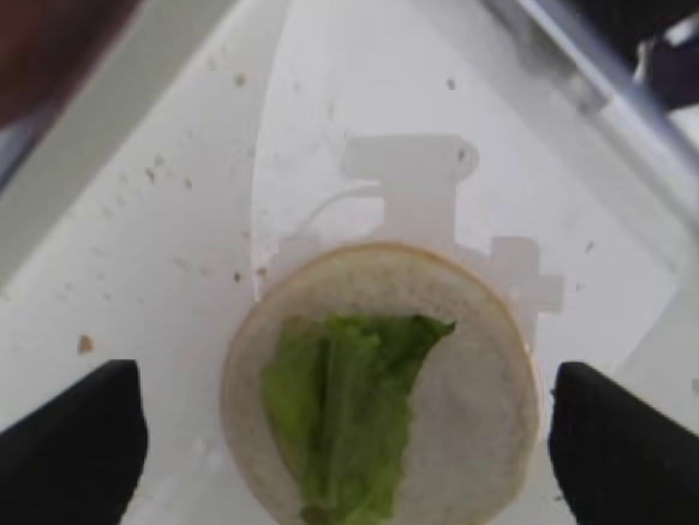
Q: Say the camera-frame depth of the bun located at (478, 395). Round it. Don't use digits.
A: seventeen centimetres
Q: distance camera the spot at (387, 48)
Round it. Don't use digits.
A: seventeen centimetres
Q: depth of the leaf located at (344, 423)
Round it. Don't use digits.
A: sixteen centimetres
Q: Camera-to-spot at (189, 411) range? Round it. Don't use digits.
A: twenty centimetres
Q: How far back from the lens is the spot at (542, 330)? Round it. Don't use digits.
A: eighteen centimetres
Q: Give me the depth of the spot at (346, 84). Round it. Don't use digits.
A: seventeen centimetres
